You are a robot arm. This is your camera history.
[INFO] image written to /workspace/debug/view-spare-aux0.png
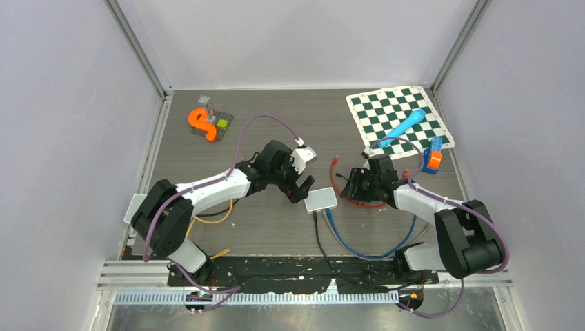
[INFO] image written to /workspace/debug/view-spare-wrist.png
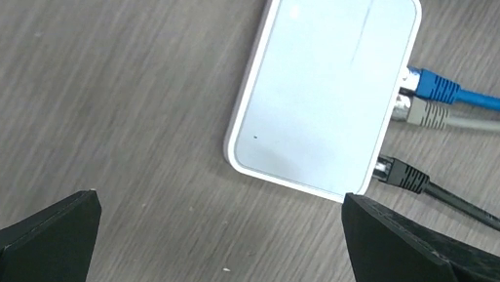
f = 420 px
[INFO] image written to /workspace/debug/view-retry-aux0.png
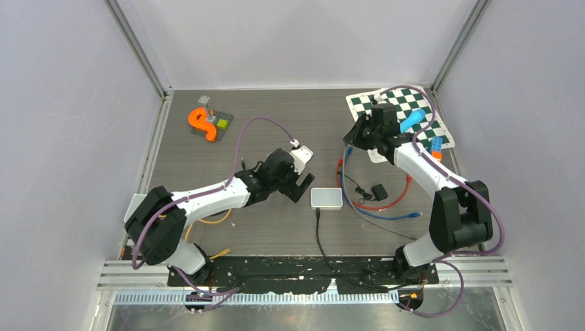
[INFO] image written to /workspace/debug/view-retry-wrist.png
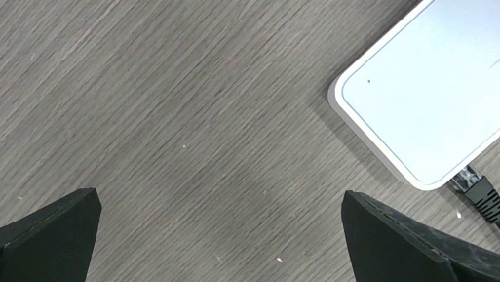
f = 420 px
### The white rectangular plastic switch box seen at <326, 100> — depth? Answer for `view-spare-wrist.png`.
0.192 metres

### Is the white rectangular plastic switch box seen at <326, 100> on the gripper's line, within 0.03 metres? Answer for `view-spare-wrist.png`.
no

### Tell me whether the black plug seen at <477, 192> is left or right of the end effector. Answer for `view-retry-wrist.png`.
right

